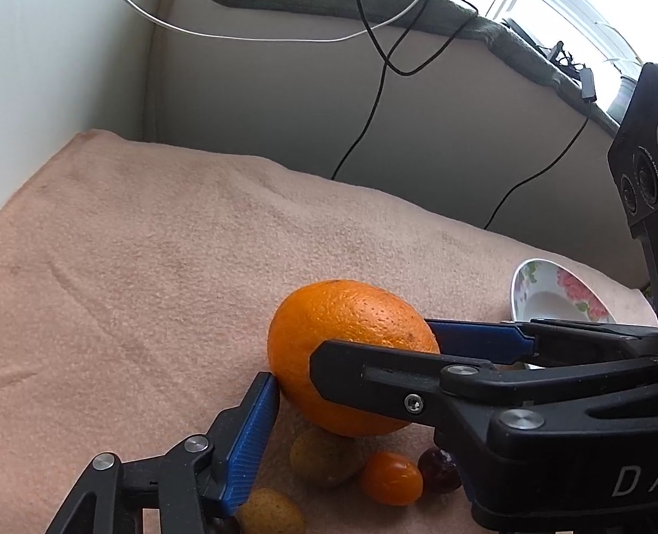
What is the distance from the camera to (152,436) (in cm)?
11.1

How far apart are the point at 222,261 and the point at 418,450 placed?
0.144 meters

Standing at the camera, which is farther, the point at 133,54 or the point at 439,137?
the point at 439,137

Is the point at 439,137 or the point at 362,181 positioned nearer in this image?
the point at 439,137

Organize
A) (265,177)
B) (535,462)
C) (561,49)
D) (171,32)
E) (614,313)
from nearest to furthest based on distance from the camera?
(535,462), (265,177), (171,32), (614,313), (561,49)

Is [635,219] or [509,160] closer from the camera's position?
[635,219]

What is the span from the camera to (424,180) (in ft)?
1.364

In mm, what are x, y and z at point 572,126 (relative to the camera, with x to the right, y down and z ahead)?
(330, -205, 345)

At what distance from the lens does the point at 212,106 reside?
0.348 m

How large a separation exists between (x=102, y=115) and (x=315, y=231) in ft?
0.828

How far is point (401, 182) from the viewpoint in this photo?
0.418 meters

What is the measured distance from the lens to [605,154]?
36.8 centimetres

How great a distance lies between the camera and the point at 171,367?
0.440ft

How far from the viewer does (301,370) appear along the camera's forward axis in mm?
107

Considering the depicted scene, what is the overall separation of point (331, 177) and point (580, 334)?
35.4 cm

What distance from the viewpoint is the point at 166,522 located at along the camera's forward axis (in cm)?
4.7

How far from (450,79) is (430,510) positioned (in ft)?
1.292

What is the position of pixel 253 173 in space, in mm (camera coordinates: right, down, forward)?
(-57, -71, 241)

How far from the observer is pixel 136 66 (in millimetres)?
278

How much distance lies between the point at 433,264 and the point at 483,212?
274 millimetres

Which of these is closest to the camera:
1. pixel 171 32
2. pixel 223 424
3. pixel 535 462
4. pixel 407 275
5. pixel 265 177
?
pixel 535 462

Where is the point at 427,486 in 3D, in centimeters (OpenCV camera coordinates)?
(4.3, 9.9, 12.2)

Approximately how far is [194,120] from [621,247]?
811 mm
